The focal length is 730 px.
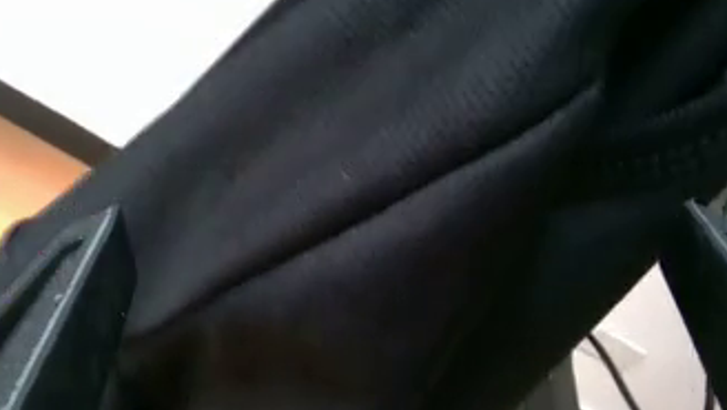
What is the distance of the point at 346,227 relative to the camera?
0.140m

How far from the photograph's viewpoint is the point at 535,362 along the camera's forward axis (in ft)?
0.513

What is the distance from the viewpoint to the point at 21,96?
70.44 inches

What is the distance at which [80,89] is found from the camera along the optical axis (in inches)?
69.21

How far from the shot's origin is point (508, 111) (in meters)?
0.126
